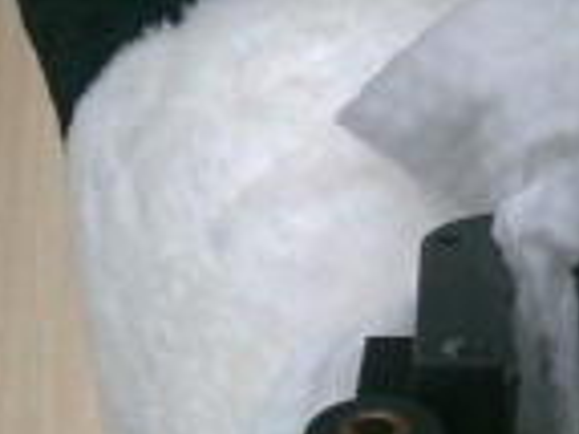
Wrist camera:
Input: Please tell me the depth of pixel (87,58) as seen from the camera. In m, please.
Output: Roughly 0.173 m.
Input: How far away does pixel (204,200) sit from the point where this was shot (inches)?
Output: Somewhere near 5.6 in.
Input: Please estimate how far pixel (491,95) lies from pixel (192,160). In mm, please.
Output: It's about 61 mm.
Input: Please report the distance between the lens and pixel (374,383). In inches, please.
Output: Close to 3.2 in.
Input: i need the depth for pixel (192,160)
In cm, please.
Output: Depth: 14.7 cm.
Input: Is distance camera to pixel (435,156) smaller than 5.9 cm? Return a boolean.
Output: False
